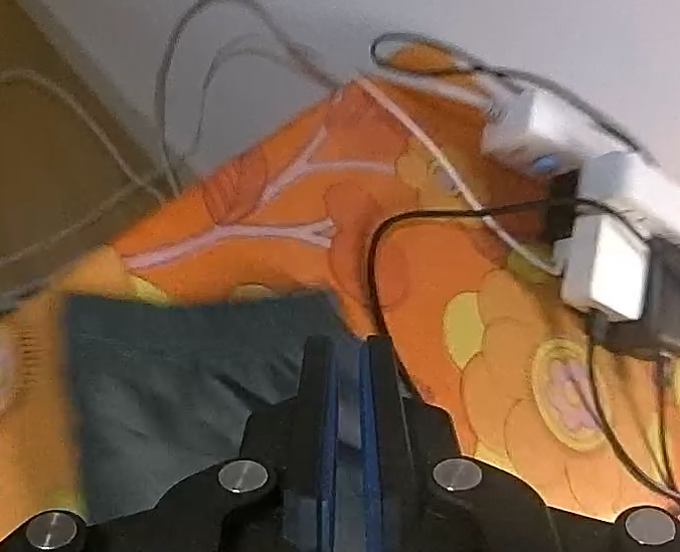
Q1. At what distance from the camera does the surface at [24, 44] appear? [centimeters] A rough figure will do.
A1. Roughly 62 centimeters from the viewpoint.

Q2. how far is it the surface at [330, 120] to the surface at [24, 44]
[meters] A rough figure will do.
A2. Approximately 0.51 meters.

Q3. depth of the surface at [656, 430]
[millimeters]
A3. Estimated at 317 millimeters.

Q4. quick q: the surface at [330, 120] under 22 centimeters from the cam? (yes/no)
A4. no

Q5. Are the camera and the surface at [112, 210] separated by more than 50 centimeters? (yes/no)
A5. yes

